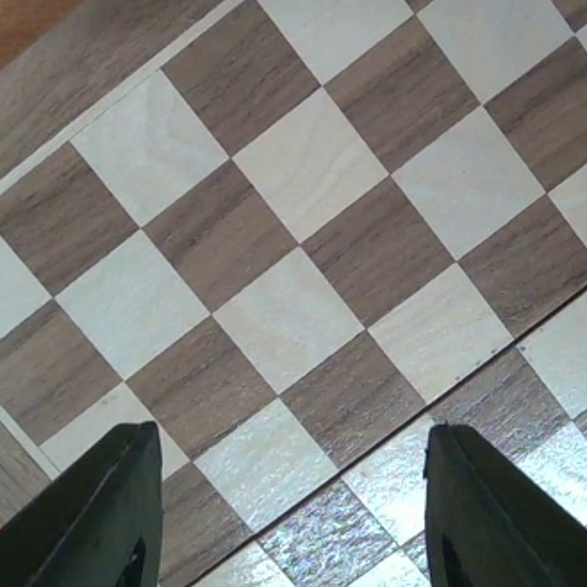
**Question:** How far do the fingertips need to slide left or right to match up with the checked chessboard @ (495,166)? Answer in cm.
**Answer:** 5.3 cm right to line up with the checked chessboard @ (495,166).

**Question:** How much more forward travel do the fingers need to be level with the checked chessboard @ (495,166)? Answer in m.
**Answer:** 0.104 m ahead.

